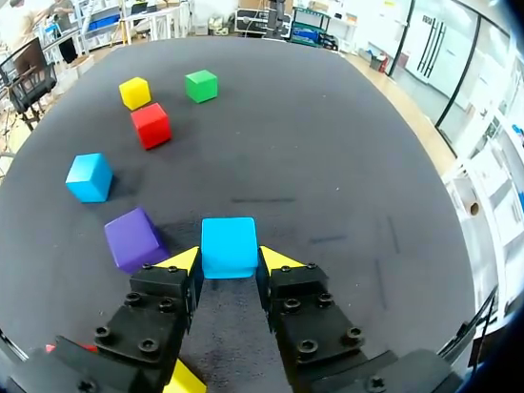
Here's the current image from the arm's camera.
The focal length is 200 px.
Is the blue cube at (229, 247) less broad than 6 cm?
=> yes
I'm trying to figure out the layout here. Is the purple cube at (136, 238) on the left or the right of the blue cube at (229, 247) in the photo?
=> left
